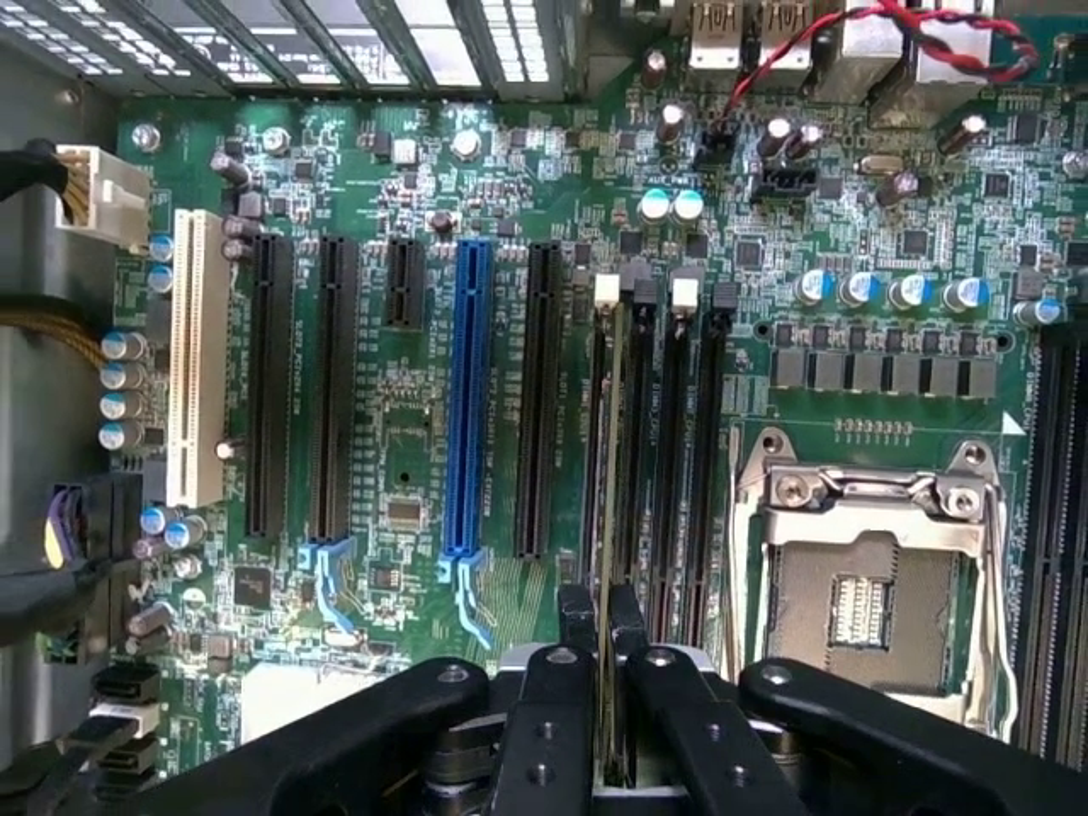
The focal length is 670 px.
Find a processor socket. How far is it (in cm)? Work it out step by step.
Location: (845, 595)
Edges: (730, 574), (1002, 590)
Apparent size = sqrt((1002 - 730)^2 + (590 - 574)^2) = 272 px
Actual size: about 7.5 cm
Depth = focal length * actual size / apparent size = 670 * 7.5 / 272 = 18.5 cm
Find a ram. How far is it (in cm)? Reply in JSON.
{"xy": [604, 461], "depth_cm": 19.2}
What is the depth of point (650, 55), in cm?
17.9
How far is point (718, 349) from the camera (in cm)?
18.7
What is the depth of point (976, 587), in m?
0.186
